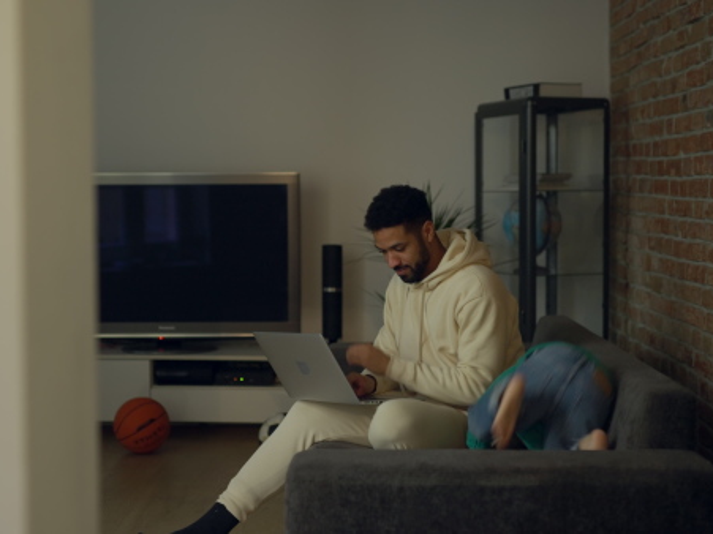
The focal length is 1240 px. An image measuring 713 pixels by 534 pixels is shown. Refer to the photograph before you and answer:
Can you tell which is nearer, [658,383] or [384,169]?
[658,383]

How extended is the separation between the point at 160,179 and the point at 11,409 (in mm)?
4213

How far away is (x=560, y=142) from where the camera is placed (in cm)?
539

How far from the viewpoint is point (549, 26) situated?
5.97m

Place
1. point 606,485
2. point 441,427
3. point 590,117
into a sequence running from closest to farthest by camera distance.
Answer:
point 606,485 → point 441,427 → point 590,117

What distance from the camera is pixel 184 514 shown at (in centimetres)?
449

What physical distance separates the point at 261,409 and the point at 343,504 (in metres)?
3.12

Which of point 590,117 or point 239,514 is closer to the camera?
point 239,514

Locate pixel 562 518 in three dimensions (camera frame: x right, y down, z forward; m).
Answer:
(0.45, 0.55, 2.73)

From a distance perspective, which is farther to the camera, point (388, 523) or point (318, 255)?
point (318, 255)

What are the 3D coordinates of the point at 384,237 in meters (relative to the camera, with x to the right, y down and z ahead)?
(0.09, -0.09, 3.97)

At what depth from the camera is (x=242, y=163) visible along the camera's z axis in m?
6.09

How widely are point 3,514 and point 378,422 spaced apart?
1.80 metres

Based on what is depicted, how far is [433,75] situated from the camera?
6037 millimetres

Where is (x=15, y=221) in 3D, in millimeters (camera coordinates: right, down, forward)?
(-473, -62, 1700)

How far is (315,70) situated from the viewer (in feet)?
19.9

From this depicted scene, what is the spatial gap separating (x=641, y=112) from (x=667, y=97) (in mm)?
446

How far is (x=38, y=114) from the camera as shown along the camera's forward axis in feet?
5.71

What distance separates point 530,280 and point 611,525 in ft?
8.66

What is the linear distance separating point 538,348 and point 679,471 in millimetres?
615

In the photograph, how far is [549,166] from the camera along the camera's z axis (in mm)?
5367

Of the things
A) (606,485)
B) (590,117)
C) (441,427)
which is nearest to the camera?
(606,485)

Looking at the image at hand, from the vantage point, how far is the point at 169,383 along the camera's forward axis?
5.90m
